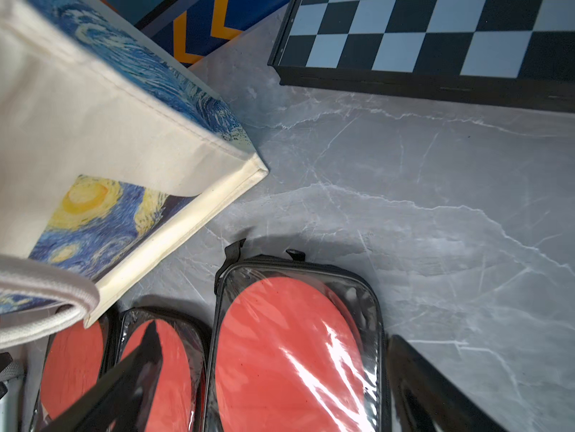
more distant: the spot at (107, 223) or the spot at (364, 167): the spot at (364, 167)
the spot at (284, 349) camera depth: 0.239 m
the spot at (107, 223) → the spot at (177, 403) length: 0.219 m
